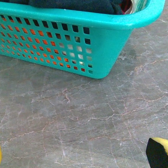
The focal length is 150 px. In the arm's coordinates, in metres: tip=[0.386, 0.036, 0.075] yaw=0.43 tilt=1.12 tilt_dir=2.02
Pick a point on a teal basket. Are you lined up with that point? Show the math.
Teal basket: pixel (111, 45)
Going straight down, the gripper lands at: (77, 167)
Offset right in the image ≈ 0.037 m
Offset up in the image ≈ 0.090 m
Image right, in the arm's axes = (cos(yaw), sin(yaw)) = (cos(0.43), sin(0.43)) = (0.909, 0.417)
Image up, in the arm's axes = (-sin(yaw), cos(yaw)) = (-0.417, 0.909)
Move = offset right × image right + offset up × image up = 0.037 × (0.909, 0.417) + 0.090 × (-0.417, 0.909) = (-0.004, 0.097) m
Target = tip + move = (0.386, 0.036) + (-0.004, 0.097) = (0.382, 0.133) m
Distance to move = √((-0.004)² + 0.097²) = 0.097 m
Lined up (within 0.02 m)? 0.097 ≥ 0.02, so no
